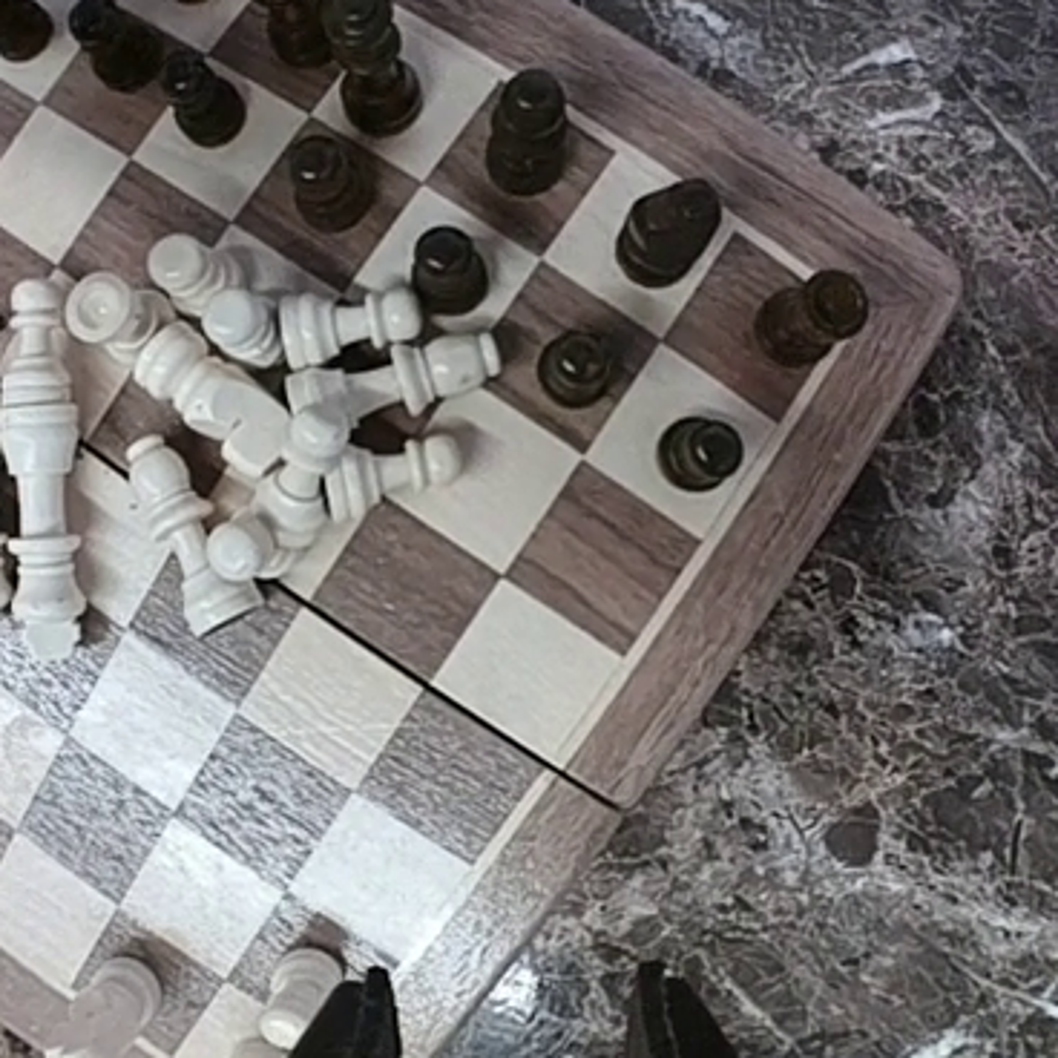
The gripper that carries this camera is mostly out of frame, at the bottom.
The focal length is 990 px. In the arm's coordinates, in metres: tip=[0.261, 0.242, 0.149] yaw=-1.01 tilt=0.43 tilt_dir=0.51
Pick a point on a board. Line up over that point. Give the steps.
Board: at (372, 771)
Where the gripper would land: (500, 759)
Offset right in the image ≈ -0.028 m
Offset up in the image ≈ -0.003 m
Image right, in the arm's axes = (cos(yaw), sin(yaw)) = (cos(-1.01), sin(-1.01)) = (0.532, -0.847)
Image up, in the arm's axes = (-sin(yaw), cos(yaw)) = (0.847, 0.532)
Move = offset right · image right + offset up · image up = -0.028 · (0.532, -0.847) + (-0.003) · (0.847, 0.532) = (-0.017, 0.022) m
New position = tip + move = (0.261, 0.242) + (-0.017, 0.022) = (0.244, 0.264) m
Length of the move = √((-0.017)² + 0.022²) = 0.028 m
Lined up before the move (within 0.02 m)? 0.028 ≥ 0.02, so no
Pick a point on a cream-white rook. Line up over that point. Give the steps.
Cream-white rook: at (38, 432)
Where the gripper would land: (500, 759)
Offset right in the image ≈ -0.095 m
Offset up in the image ≈ 0.070 m
Image right, in the arm's axes = (cos(yaw), sin(yaw)) = (cos(-1.01), sin(-1.01)) = (0.532, -0.847)
Image up, in the arm's axes = (-sin(yaw), cos(yaw)) = (0.847, 0.532)
Move = offset right · image right + offset up · image up = -0.095 · (0.532, -0.847) + 0.070 · (0.847, 0.532) = (0.009, 0.118) m
New position = tip + move = (0.261, 0.242) + (0.009, 0.118) = (0.270, 0.360) m
Length of the move = √(0.009² + 0.118²) = 0.118 m
Lined up before the move (within 0.02 m)? 0.118 ≥ 0.02, so no
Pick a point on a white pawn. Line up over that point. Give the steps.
White pawn: at (320, 326)
Where the gripper would land: (500, 759)
Offset right in the image ≈ -0.035 m
Offset up in the image ≈ 0.089 m
Image right, in the arm's axes = (cos(yaw), sin(yaw)) = (cos(-1.01), sin(-1.01)) = (0.532, -0.847)
Image up, in the arm's axes = (-sin(yaw), cos(yaw)) = (0.847, 0.532)
Move = offset right · image right + offset up · image up = -0.035 · (0.532, -0.847) + 0.089 · (0.847, 0.532) = (0.057, 0.077) m
New position = tip + move = (0.261, 0.242) + (0.057, 0.077) = (0.318, 0.319) m
Length of the move = √(0.057² + 0.077²) = 0.096 m
Lined up before the move (within 0.02 m)? 0.096 ≥ 0.02, so no
